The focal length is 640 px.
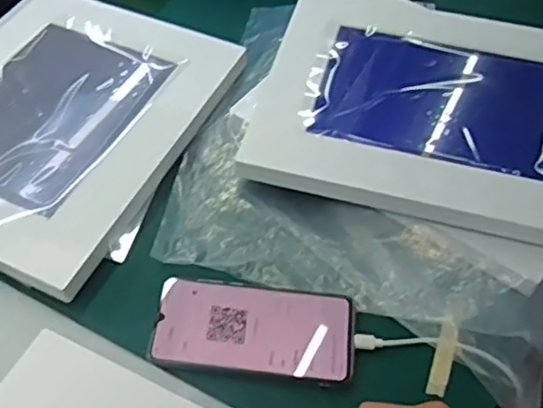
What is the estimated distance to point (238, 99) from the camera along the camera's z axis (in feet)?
1.960

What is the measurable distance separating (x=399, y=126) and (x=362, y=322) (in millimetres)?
177

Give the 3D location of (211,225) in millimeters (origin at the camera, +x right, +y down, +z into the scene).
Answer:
(-50, 18, 532)

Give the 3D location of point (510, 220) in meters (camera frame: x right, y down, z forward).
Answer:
(0.187, 0.013, 0.510)

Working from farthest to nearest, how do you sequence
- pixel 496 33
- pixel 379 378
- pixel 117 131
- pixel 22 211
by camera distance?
1. pixel 496 33
2. pixel 117 131
3. pixel 22 211
4. pixel 379 378

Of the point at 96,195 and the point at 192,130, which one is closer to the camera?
the point at 96,195

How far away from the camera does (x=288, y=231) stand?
53.2 centimetres

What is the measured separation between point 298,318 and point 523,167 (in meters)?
0.226

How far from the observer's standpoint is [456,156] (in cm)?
54.2

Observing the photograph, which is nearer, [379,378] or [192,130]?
[379,378]

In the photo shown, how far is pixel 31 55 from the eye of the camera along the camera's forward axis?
2.022ft

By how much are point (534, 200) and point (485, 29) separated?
0.704 feet

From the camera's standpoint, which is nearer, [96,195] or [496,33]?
[96,195]

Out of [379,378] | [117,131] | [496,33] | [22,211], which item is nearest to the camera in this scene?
[379,378]

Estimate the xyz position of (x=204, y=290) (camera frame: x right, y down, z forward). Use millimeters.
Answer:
(-52, 67, 494)

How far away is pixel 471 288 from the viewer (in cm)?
48.7

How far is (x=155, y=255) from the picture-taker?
0.504m

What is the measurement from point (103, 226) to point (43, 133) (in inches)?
4.84

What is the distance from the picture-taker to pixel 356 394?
1.487ft

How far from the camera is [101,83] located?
59.6 centimetres

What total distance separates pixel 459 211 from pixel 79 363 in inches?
12.26

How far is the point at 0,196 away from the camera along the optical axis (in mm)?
519

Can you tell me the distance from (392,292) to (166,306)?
175mm
